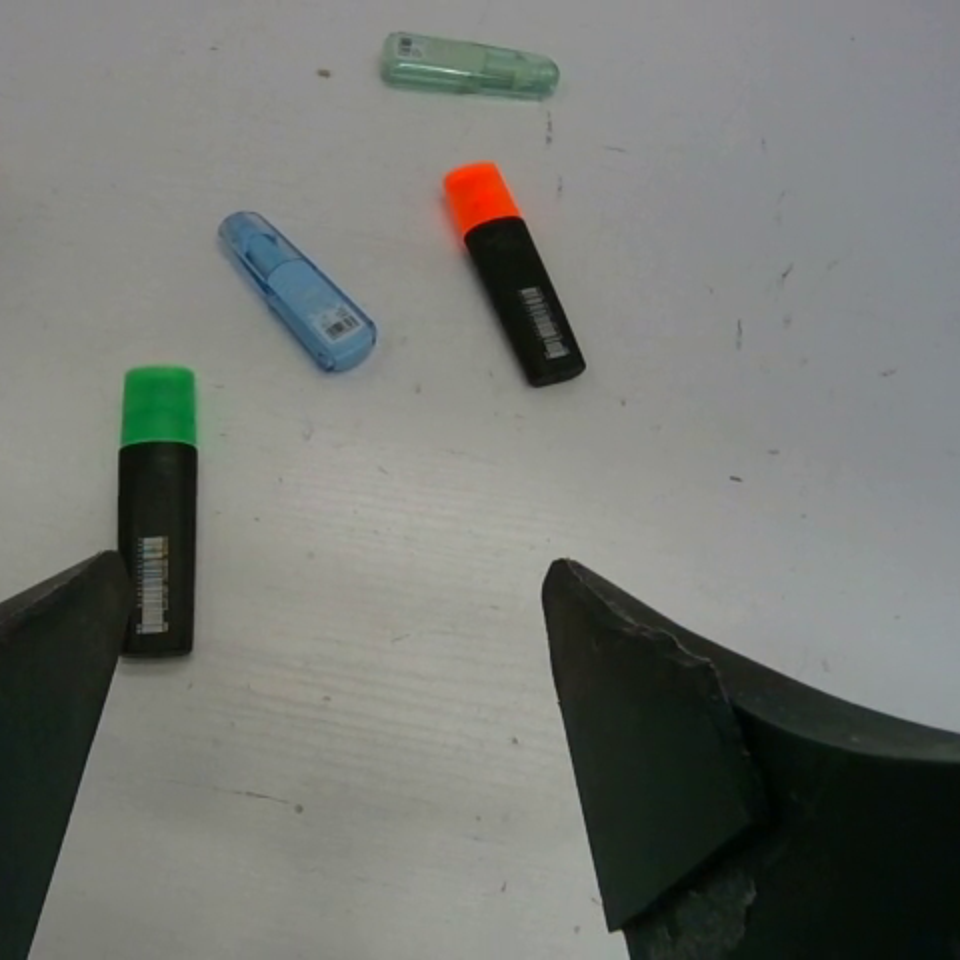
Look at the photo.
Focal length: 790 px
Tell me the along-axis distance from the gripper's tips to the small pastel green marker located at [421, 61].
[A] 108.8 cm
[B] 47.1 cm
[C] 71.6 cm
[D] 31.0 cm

[D]

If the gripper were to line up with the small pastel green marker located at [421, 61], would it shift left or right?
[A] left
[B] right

[B]

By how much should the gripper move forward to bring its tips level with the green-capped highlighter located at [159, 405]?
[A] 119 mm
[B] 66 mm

[A]

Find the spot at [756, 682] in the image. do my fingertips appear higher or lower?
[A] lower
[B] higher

[B]

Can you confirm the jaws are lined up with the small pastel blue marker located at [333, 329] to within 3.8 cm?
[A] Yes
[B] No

[B]

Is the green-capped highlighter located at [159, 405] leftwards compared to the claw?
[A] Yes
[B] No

[A]

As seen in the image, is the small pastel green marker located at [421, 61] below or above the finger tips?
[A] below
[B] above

[B]

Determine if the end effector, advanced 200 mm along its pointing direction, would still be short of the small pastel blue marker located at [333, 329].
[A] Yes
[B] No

[B]

